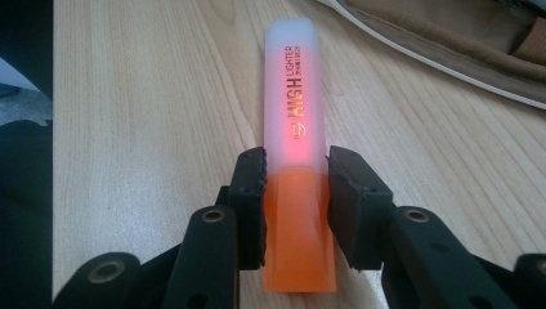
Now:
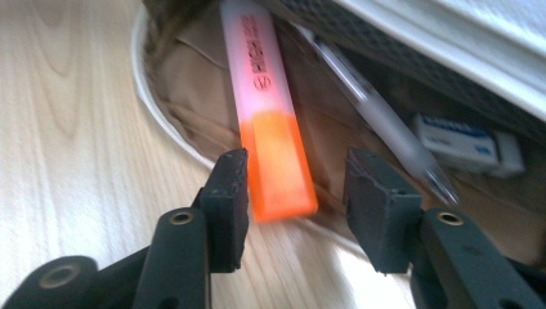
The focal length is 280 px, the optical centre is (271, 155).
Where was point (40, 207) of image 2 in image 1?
[217, 72]
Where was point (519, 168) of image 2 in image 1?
out of view
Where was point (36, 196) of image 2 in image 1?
[212, 64]
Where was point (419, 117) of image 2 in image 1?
out of view
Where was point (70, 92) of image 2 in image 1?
out of view
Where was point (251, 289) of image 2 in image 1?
[415, 134]
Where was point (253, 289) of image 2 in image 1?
[416, 134]
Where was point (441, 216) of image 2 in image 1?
on the gripper
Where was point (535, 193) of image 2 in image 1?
out of view
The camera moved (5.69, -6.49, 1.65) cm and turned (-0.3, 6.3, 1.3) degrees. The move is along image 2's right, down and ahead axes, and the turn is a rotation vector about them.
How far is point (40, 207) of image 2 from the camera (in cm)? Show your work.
In image 1: (217, 72)
Lens distortion: small
With the camera's turn undone = (217, 72) rotated by (0.3, -6.3, -1.3) degrees = (182, 70)
Disparity in x = 182 - 40 = 142 px
Pixels from centre = 182 - 271 = -89 px
Depth = (focal length * move right - pixels from centre * move ahead) / disparity = (280 * 5.69 - (-89) * 1.65) / 142 = (1593.2 - (-146.85)) / 142 = 1740.05 / 142 = 12.3 cm
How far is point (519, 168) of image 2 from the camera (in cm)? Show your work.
In image 1: out of view, so can't triangulate
Depth: about 11.7 cm
